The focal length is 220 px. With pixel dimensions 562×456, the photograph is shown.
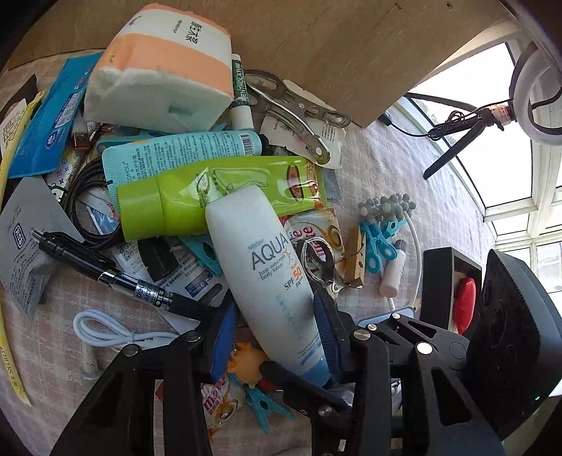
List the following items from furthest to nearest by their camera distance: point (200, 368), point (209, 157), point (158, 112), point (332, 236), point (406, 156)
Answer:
1. point (406, 156)
2. point (332, 236)
3. point (209, 157)
4. point (158, 112)
5. point (200, 368)

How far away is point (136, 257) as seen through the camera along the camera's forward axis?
10.4cm

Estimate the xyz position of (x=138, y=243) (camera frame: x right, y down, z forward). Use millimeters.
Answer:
(-74, 3, 97)

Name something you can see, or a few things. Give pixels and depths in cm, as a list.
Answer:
- black container (436,281): 23.1 cm

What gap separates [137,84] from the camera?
0.216 ft

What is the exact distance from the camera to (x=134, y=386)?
46 millimetres

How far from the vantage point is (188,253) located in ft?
0.383

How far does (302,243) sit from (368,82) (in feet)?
0.605

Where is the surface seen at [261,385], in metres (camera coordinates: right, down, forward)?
(-0.011, 0.099, 0.120)

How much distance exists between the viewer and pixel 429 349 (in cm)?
6.2

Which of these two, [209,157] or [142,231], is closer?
[142,231]

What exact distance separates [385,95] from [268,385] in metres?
0.292

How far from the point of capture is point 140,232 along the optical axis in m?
0.079

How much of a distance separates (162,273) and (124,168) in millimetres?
58

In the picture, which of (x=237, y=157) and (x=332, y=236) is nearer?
(x=237, y=157)

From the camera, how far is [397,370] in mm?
63

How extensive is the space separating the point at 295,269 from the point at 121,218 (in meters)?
0.085

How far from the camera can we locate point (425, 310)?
234 millimetres
